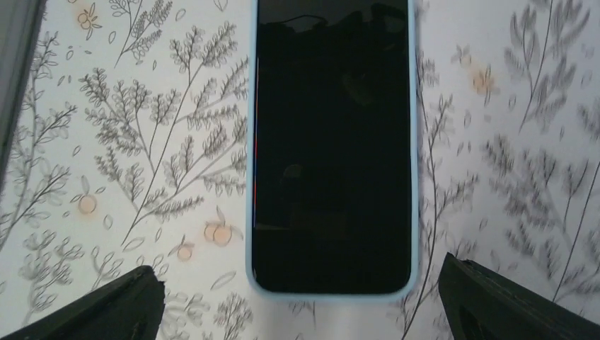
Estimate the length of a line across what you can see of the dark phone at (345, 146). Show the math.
Real size ≈ 7.4 cm
Endpoints: (254, 146), (410, 147)
Apparent size = √((410 - 254)² + (147 - 146)²) = 156 px
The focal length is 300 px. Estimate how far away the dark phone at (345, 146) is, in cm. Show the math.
Depth = focal length · real size / apparent size = 300 · 7.4 / 156 = 14.2 cm
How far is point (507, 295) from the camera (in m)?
0.069
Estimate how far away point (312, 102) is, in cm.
14.6
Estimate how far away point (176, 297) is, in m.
0.146
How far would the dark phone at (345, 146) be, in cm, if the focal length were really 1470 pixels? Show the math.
Depth = focal length · real size / apparent size = 1470 · 7.4 / 156 = 69.7 cm
